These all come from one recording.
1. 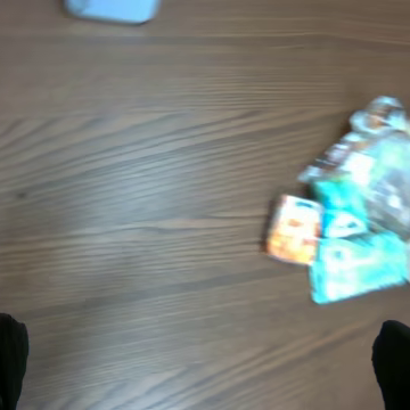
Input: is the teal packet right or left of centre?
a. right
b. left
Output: a
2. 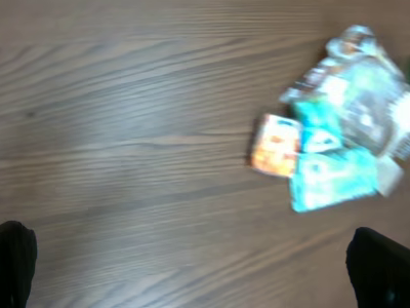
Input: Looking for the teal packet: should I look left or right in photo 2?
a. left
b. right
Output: b
